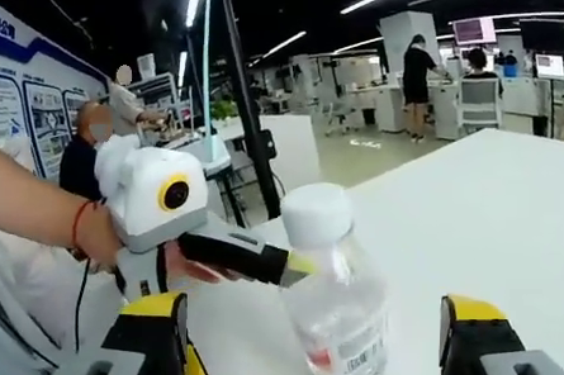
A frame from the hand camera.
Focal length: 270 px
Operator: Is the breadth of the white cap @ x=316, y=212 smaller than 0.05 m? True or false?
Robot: True.
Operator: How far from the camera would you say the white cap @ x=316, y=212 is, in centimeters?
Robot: About 11.0 cm.
